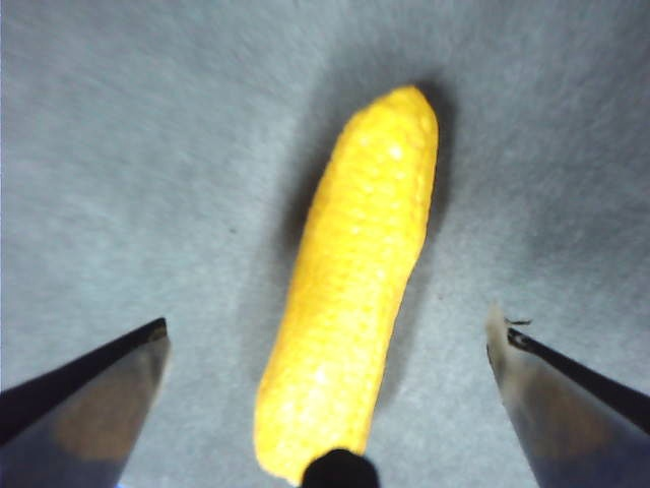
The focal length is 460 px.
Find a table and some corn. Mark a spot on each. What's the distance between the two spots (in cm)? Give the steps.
Table: pixel (122, 154), depth ≈ 17.4 cm
Corn: pixel (350, 295), depth ≈ 13.9 cm
Difference across the image ≈ 9.8 cm
Depth difference = 17.4 − 13.9 = 3.5 cm
Total distance = √(difference across the image² + depth difference²) = √(9.8² + 3.5²) = 10.4 cm
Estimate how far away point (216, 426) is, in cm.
19.1
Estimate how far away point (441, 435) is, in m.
0.18
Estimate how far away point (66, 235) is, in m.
0.18
